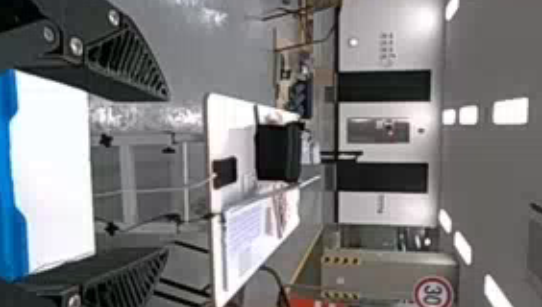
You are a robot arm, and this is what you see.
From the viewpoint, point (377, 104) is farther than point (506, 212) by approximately 4.07 meters.
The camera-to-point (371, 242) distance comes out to 8.87 meters.
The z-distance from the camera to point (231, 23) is 3.35 meters.
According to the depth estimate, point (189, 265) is 2.51 meters from the camera.
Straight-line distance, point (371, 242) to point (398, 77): 3.60 meters.
